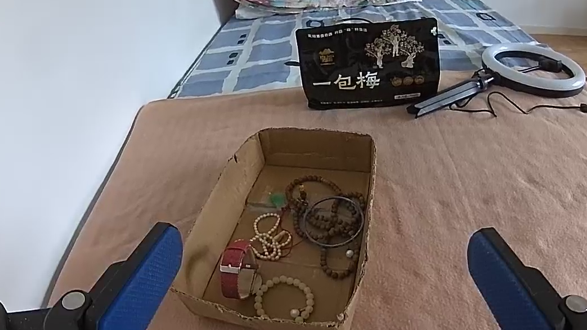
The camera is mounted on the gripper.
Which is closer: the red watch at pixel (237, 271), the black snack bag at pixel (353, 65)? The closer one is the red watch.
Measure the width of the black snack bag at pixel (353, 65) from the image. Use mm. 145 millimeters
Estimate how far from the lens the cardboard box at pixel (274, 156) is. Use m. Maybe 0.489 meters.
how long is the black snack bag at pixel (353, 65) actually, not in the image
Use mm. Best guess, 236 millimeters.
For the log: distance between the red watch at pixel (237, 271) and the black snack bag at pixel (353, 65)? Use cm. My estimate is 38.8 centimeters.
